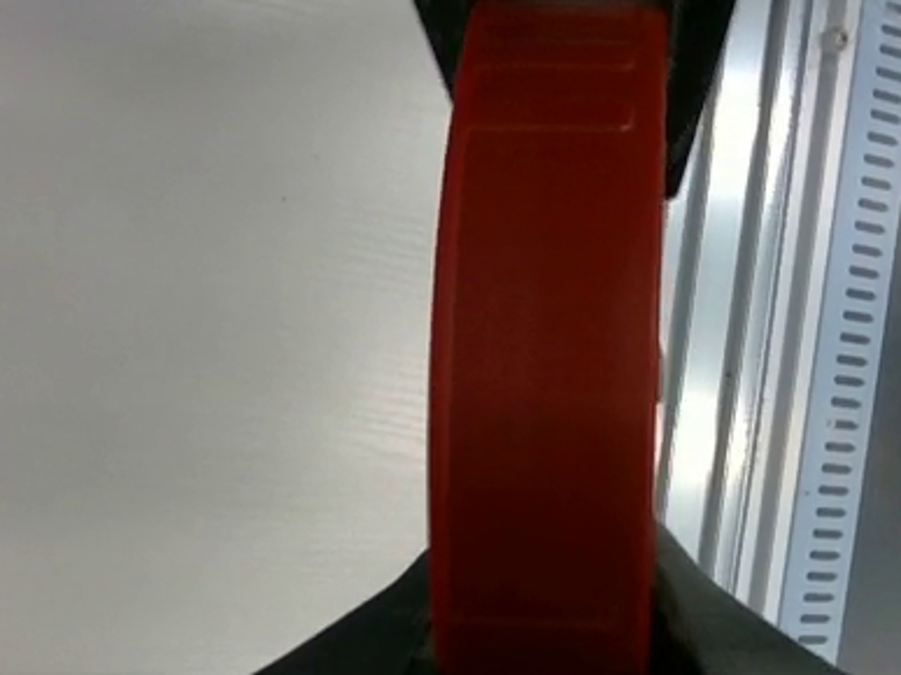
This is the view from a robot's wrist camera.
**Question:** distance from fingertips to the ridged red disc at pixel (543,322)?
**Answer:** about 0.073 m

